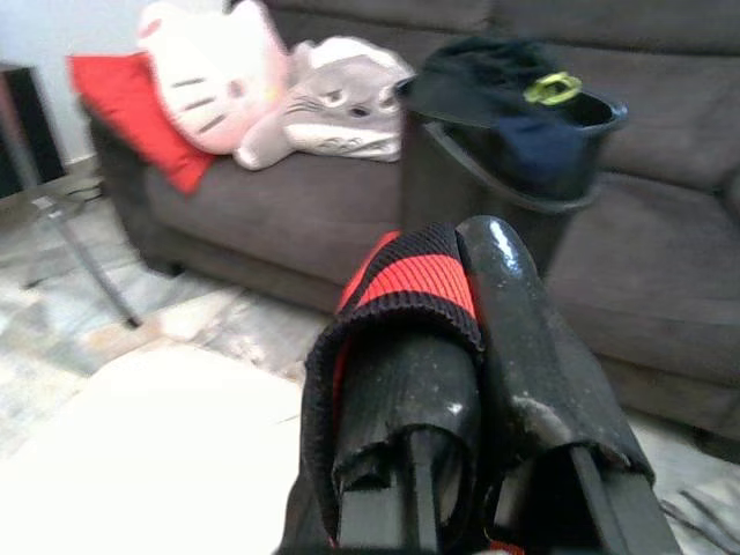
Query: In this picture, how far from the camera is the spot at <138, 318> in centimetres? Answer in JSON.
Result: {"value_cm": 126.1}
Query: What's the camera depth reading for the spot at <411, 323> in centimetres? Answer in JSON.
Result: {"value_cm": 6.0}
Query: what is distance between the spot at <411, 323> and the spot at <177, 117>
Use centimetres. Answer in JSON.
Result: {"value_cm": 108.9}
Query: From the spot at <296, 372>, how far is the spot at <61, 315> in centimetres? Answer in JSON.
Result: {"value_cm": 68.6}
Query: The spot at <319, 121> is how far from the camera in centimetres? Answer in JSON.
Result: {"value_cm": 105.4}
